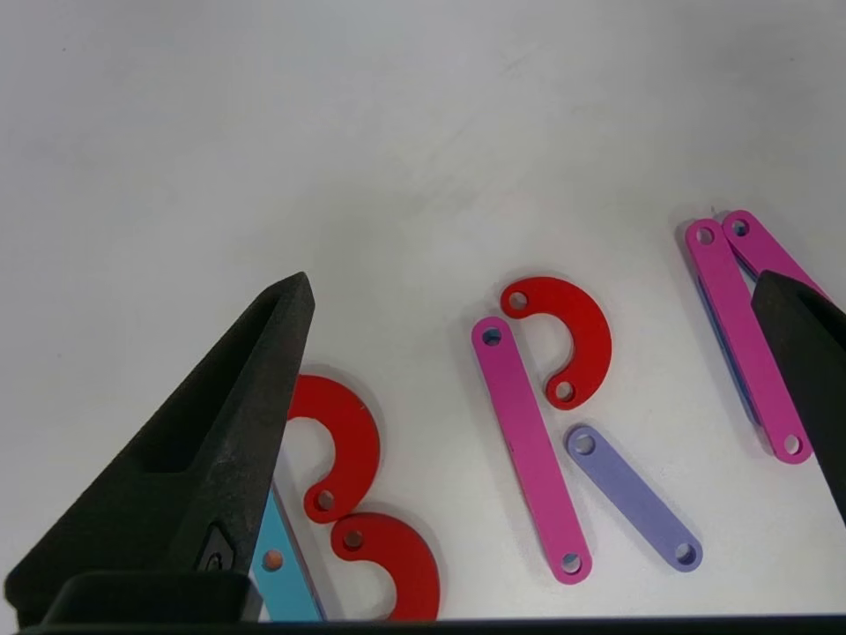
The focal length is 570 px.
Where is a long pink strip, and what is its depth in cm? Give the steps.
Position in the image: (720, 276)
Edge pixels: (698, 221), (795, 463)
Span in the image = √((795 − 698)² + (463 − 221)²) = 261 px
Physical span ≈ 13.0 cm
Distance = focal length × physical span / span in the image = 570 × 13.0 / 261 = 28.4 cm
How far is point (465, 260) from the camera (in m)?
0.293
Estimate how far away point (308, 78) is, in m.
0.305
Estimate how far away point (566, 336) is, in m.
0.290
